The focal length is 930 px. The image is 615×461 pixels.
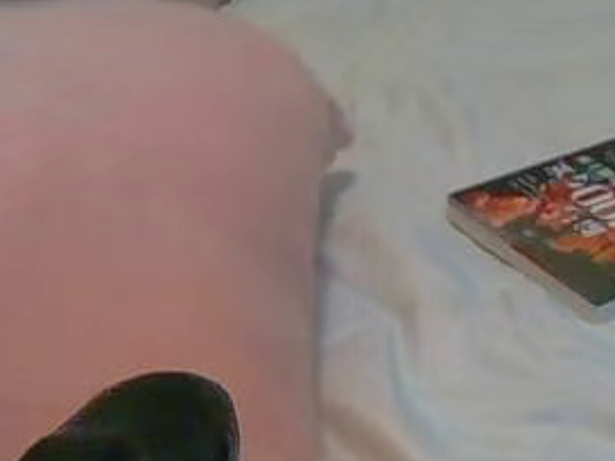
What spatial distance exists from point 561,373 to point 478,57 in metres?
0.424

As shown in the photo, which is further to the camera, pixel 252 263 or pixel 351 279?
pixel 351 279

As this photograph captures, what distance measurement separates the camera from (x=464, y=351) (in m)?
0.423

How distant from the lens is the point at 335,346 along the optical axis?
441 millimetres

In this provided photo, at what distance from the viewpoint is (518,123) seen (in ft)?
2.103

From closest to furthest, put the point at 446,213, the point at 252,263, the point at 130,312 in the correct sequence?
the point at 130,312
the point at 252,263
the point at 446,213

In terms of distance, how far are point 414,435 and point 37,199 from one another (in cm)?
17.2

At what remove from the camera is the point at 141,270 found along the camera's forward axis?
298 millimetres

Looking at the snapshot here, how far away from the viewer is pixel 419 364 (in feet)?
1.376

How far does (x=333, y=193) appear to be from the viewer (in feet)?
1.916

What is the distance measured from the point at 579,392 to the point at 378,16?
0.574 metres

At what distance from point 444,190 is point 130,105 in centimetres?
24.1

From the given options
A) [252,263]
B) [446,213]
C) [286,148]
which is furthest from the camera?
[446,213]

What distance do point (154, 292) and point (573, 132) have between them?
40.5 cm

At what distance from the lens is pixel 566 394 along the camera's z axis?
1.267ft

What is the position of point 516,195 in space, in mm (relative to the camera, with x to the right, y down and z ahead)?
(121, -20, 534)

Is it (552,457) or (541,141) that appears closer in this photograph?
(552,457)

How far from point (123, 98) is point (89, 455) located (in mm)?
317

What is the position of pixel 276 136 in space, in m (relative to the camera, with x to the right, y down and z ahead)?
(-0.012, -0.040, 0.420)

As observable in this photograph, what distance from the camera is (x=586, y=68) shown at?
0.719m

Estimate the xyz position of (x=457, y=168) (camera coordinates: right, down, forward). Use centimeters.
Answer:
(9.6, -3.9, 59.1)

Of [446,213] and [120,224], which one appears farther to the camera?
[446,213]

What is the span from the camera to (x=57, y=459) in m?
0.079
